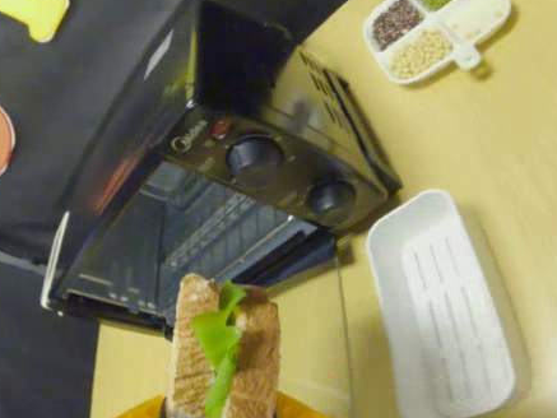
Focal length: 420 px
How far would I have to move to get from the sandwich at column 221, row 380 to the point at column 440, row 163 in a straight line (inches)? 10.7
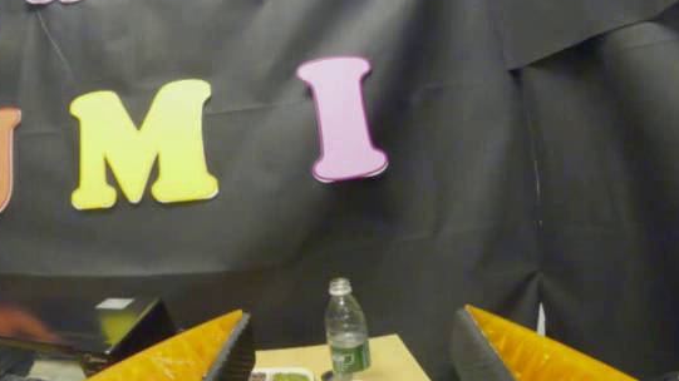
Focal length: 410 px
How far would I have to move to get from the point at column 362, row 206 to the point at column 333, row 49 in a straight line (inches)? 16.5
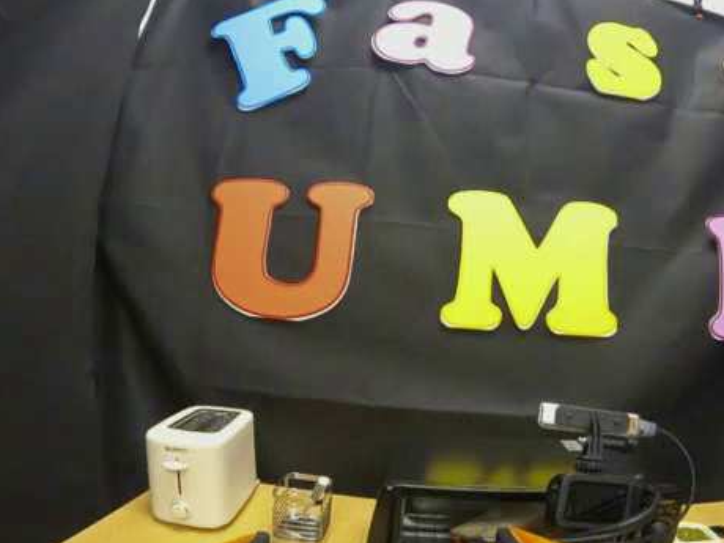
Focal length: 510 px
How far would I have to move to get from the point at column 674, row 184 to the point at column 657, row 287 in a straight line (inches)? 9.8
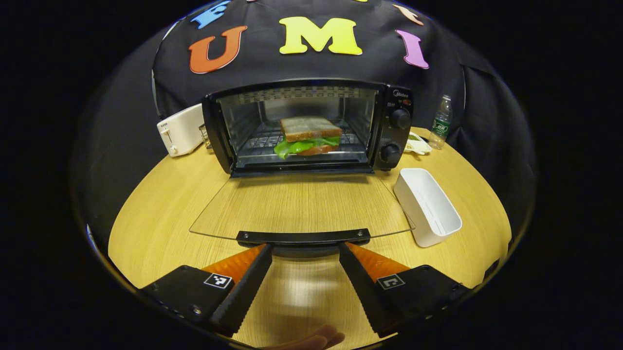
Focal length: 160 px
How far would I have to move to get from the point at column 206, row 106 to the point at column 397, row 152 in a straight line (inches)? 12.5
